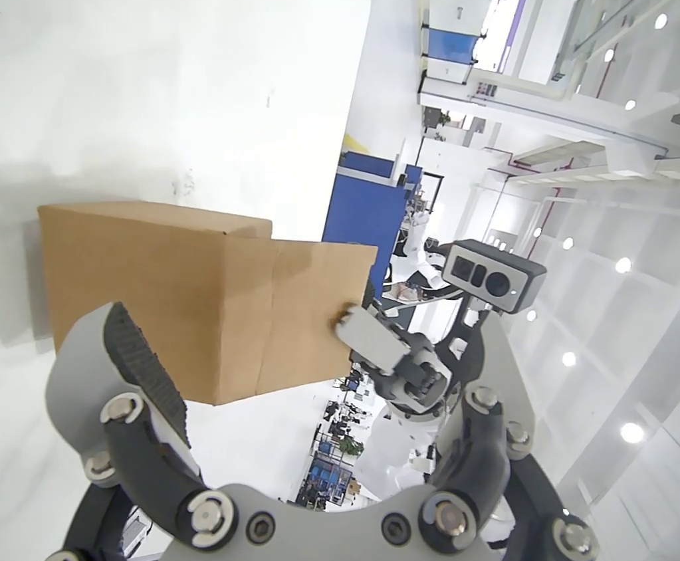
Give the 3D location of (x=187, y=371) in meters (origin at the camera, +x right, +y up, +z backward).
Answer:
(-0.070, -0.041, -0.140)

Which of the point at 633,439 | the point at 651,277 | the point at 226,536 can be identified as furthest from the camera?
the point at 651,277

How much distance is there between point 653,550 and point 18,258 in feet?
18.645

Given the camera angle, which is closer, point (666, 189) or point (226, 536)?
point (226, 536)

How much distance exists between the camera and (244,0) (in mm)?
234

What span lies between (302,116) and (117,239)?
0.319m

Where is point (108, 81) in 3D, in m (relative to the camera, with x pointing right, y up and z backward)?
(-0.114, 0.098, -0.153)

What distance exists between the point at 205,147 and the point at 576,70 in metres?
6.793

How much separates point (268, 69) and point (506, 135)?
7.526 metres

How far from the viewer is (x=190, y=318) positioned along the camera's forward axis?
0.439 ft

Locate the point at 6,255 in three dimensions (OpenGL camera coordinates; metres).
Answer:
(-0.144, 0.012, -0.125)

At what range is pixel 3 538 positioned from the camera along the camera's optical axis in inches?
5.38

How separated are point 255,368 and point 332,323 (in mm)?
46

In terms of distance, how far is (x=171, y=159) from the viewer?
0.209m

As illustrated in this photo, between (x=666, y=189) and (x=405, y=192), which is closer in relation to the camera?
(x=405, y=192)

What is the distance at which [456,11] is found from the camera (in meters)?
4.173

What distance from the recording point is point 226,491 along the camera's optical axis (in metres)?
0.059

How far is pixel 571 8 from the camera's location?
4.908 metres

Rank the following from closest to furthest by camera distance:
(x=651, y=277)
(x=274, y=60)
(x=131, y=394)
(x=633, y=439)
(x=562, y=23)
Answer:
(x=131, y=394) < (x=274, y=60) < (x=633, y=439) < (x=651, y=277) < (x=562, y=23)

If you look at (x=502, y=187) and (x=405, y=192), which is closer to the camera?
(x=405, y=192)

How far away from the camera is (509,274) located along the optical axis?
224mm

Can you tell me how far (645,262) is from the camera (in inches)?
181.72

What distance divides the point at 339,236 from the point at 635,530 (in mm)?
5265
